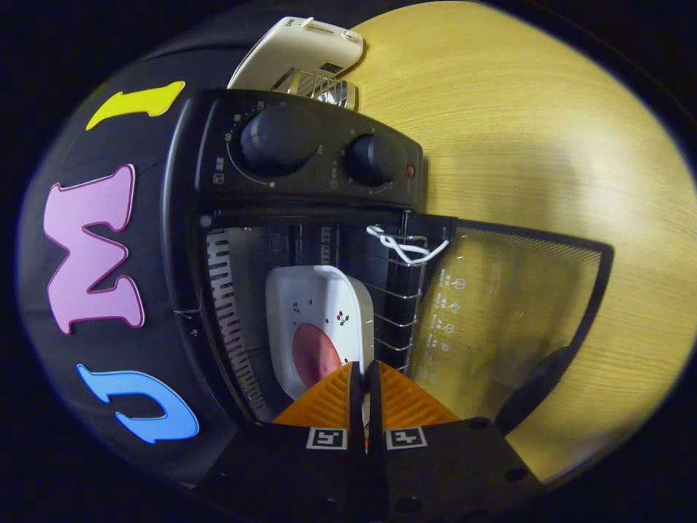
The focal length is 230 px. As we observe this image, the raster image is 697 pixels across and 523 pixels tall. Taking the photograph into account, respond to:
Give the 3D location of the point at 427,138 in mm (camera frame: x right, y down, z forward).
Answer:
(70, -131, 178)

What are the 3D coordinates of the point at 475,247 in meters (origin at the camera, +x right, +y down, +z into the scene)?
(0.097, -0.013, 0.161)

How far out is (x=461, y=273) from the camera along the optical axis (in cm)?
17.0

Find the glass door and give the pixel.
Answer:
(514, 305)

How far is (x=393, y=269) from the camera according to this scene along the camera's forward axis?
170mm

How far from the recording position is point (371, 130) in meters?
0.131

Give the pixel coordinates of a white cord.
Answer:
(405,248)

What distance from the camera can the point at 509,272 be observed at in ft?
0.474

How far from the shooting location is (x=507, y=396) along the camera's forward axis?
13.6cm

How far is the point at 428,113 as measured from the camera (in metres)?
0.173

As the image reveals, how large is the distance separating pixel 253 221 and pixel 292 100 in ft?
0.265

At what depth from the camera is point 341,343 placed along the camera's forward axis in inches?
6.68

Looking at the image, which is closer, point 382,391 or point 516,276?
point 382,391

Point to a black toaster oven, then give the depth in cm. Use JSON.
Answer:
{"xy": [187, 218], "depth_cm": 8.9}

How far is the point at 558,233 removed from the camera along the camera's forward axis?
0.115 m

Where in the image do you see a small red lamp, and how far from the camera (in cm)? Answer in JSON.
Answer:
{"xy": [409, 170], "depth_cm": 15.8}

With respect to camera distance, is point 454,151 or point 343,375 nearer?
point 343,375

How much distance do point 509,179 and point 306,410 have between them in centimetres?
21.4

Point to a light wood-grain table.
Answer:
[550, 131]

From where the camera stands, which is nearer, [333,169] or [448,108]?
[333,169]

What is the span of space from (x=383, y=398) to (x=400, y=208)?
0.469ft

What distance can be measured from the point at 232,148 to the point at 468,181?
16.8 cm

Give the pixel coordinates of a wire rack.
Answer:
[398, 290]
